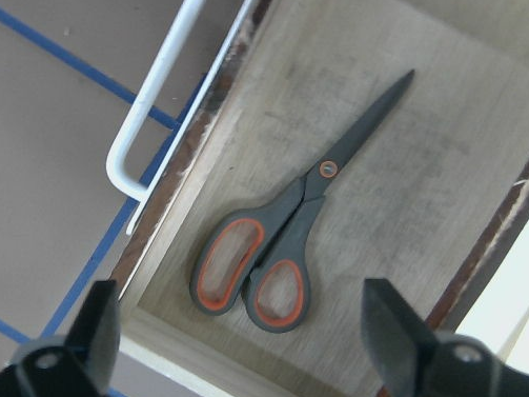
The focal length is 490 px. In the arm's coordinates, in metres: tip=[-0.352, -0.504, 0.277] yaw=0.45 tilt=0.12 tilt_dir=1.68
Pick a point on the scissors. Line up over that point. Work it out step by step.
Scissors: pixel (257, 243)
Where the gripper would land: (220, 209)
Error right in the image ≈ 0.022 m
Error up in the image ≈ -0.021 m
Image right, in the arm's axes = (cos(yaw), sin(yaw)) = (cos(0.45), sin(0.45)) = (0.900, 0.435)
Image up, in the arm's axes = (-sin(yaw), cos(yaw)) = (-0.435, 0.900)
Move = error right · image right + error up · image up = 0.022 · (0.900, 0.435) + (-0.021) · (-0.435, 0.900) = (0.029, -0.009) m
Target = tip + move = (-0.352, -0.504) + (0.029, -0.009) = (-0.323, -0.513) m
Distance to move = √(0.029² + (-0.009)²) = 0.030 m
Lined up before moving (within 0.02 m)? 0.030 ≥ 0.02, so no
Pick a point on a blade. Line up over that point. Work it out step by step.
Blade: pixel (320, 177)
Where the gripper would land: (220, 209)
Error right in the image ≈ 0.062 m
Error up in the image ≈ 0.020 m
Image right, in the arm's axes = (cos(yaw), sin(yaw)) = (cos(0.45), sin(0.45)) = (0.900, 0.435)
Image up, in the arm's axes = (-sin(yaw), cos(yaw)) = (-0.435, 0.900)
Move = error right · image right + error up · image up = 0.062 · (0.900, 0.435) + 0.020 · (-0.435, 0.900) = (0.047, 0.045) m
Target = tip + move = (-0.352, -0.504) + (0.047, 0.045) = (-0.305, -0.459) m
Distance to move = √(0.047² + 0.045²) = 0.065 m
Lined up before moving (within 0.02 m)? 0.065 ≥ 0.02, so no
